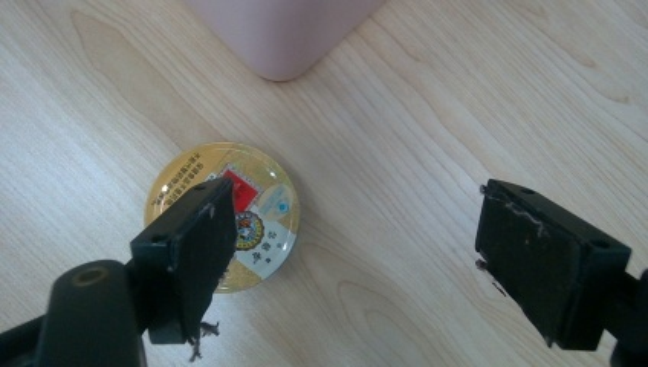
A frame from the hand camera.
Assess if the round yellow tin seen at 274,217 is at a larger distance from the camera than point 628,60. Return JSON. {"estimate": false}
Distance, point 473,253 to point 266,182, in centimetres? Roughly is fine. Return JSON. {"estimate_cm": 13}
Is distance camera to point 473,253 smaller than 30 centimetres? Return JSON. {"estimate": true}
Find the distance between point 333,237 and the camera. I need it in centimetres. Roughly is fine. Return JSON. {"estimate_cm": 18}
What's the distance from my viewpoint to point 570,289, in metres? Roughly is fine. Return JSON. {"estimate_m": 0.07}
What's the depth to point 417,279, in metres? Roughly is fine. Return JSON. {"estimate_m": 0.19}
